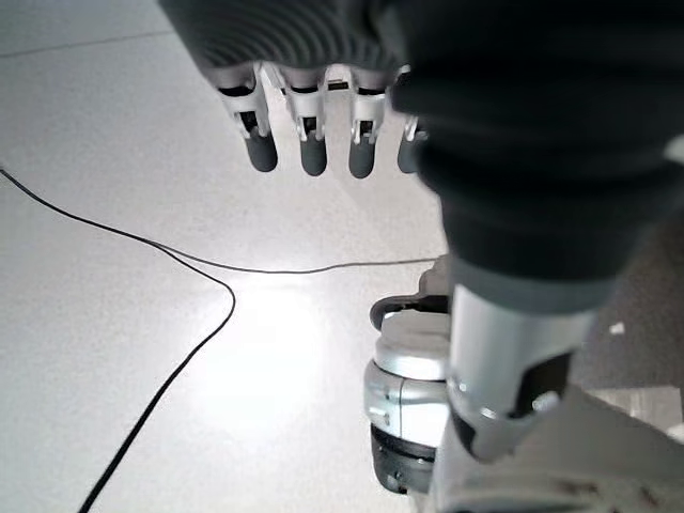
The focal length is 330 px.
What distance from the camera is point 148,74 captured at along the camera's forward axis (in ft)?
2.216

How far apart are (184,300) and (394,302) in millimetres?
388

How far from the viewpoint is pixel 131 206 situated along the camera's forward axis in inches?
25.50

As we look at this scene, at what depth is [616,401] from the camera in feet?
1.746

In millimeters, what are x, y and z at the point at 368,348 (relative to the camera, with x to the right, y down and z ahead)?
(54, 114, 574)

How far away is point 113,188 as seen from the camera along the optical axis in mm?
656

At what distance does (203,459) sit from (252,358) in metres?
0.193

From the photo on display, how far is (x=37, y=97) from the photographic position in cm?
69.7

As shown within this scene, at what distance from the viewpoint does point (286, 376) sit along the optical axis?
1.913ft

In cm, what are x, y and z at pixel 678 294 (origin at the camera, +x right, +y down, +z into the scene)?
(54.4, 1.7, 52.8)

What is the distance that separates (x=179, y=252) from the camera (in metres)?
0.627

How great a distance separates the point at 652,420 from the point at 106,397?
92.9cm

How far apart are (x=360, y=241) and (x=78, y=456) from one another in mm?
649

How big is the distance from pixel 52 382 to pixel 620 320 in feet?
3.316

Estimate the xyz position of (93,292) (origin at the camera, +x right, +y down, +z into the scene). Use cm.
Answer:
(-46.9, 1.6, 63.6)

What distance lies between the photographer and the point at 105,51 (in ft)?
2.269

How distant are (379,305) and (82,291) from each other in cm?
57.0

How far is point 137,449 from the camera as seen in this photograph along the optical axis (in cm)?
59.9
